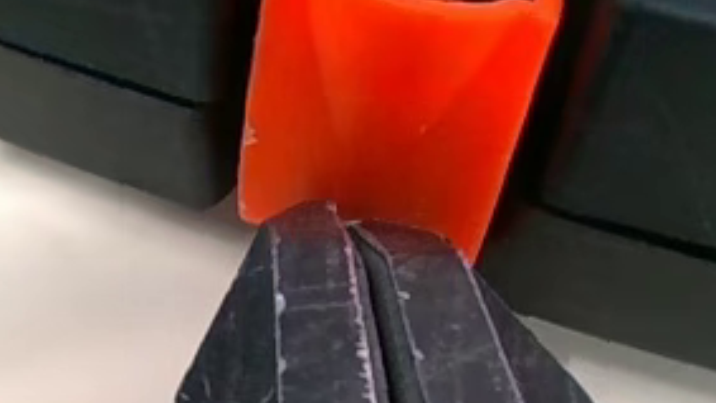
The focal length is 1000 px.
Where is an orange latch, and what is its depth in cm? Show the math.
Location: (390, 92)
Edges: (254, 56), (521, 127)
Span in pixels = sqrt((521 - 254)**2 + (127 - 56)**2) = 276 px
Physical span ~ 2.4 cm
Distance = focal length * physical span / span in pixels = 1000 * 2.4 / 276 = 8.7 cm
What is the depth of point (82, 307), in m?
0.120
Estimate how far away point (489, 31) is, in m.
0.078
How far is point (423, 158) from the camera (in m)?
0.087
